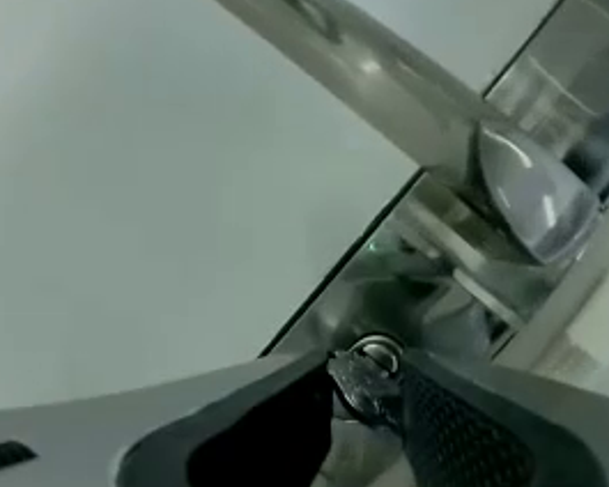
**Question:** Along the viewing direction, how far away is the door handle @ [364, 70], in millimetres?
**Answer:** It's about 73 millimetres away.

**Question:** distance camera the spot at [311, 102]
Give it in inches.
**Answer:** 5.8 inches or so.

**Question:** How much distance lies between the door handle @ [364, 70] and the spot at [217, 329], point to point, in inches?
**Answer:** I get 5.1 inches.

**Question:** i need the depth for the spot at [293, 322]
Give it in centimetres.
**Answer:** Estimated at 14.9 centimetres.

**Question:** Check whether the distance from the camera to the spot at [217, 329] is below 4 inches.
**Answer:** no

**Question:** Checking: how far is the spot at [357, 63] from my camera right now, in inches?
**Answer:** About 2.9 inches.

